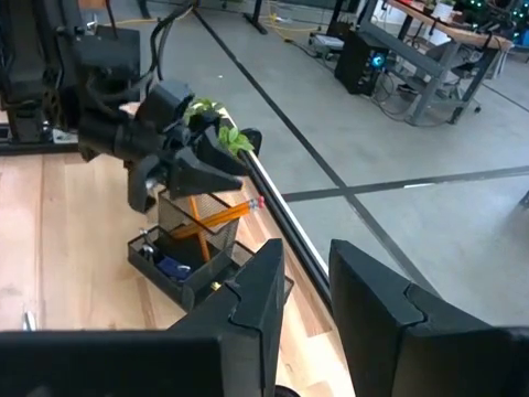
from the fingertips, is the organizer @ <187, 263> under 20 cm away No.
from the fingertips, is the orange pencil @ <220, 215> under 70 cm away Yes.
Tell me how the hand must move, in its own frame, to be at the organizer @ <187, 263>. Left 13.8 cm / down 20.6 cm / forward 33.7 cm.
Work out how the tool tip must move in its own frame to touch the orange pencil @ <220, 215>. Left 8.5 cm / down 12.9 cm / forward 32.4 cm.
